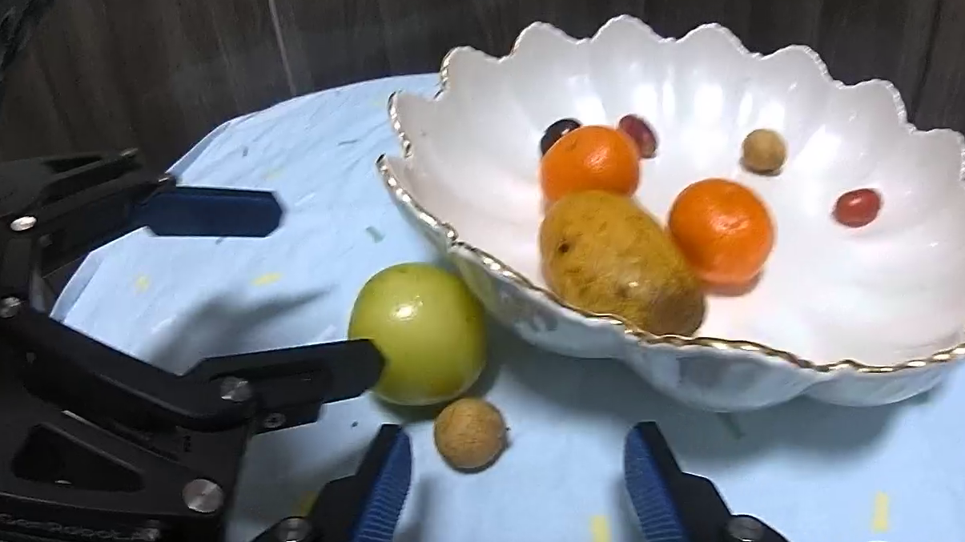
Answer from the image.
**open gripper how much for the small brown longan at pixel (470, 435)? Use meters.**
The small brown longan at pixel (470, 435): about 0.023 m.

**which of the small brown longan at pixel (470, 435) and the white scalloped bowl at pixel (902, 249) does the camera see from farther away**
The more distant is the white scalloped bowl.

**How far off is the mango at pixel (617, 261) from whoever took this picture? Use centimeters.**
Roughly 15.7 cm from the viewpoint.

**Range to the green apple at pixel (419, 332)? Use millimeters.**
It's 146 mm away.

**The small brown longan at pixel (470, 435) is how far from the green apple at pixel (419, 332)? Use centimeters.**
approx 3.5 cm

